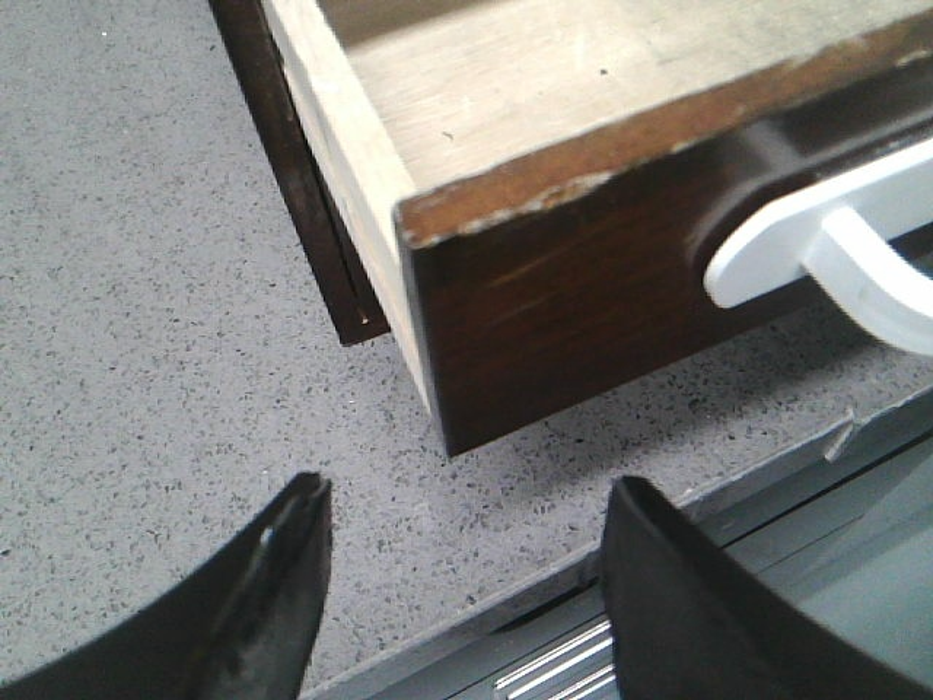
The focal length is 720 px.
Q1. If I want the fingers aimed exactly at the white handle located at (833, 250), how do I shift them without going forward?
A1. 69 millimeters to the right, 37 millimeters up.

Q2. Range to the drawer located at (569, 279)?
A2. 119 millimeters.

Q3. Along the tool's pointing axis, how far past the tip is the white handle located at (833, 250)?
A3. 32 millimeters.

